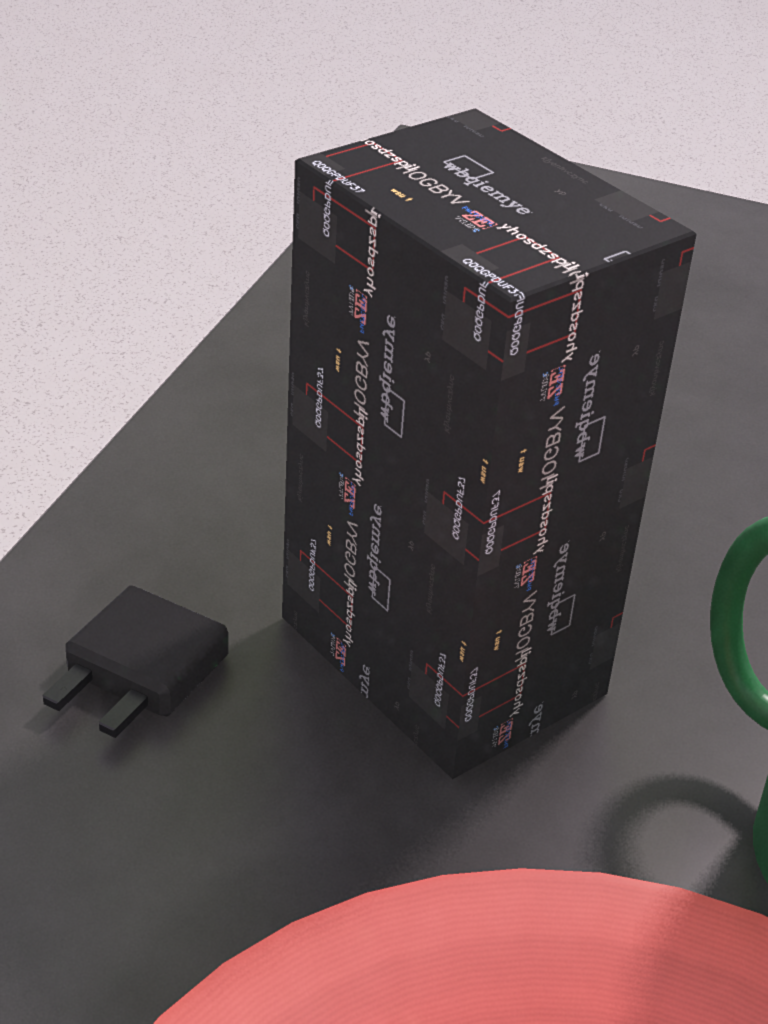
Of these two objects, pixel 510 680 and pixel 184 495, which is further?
pixel 184 495

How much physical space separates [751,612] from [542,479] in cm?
16.2

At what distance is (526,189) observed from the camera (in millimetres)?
466

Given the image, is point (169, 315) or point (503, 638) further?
point (169, 315)

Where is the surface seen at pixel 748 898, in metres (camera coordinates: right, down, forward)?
(0.108, 0.114, 0.493)

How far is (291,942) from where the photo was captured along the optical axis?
0.448 metres

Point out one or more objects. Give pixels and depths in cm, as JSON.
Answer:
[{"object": "plug", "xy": [140, 657], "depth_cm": 53.8}]

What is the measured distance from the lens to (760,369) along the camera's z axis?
72.7 cm

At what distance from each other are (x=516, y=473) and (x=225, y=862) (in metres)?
0.145

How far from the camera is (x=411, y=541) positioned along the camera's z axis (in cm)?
49.4

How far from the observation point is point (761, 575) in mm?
614

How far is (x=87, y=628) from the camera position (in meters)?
0.548

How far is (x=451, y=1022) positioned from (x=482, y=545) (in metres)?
0.129

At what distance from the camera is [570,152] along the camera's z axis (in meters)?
2.772

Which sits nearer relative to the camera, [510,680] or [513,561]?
[513,561]

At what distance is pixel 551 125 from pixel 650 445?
2.453 metres

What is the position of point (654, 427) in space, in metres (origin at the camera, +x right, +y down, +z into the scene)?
(0.080, -0.025, 0.490)

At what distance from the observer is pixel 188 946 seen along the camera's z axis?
468 millimetres
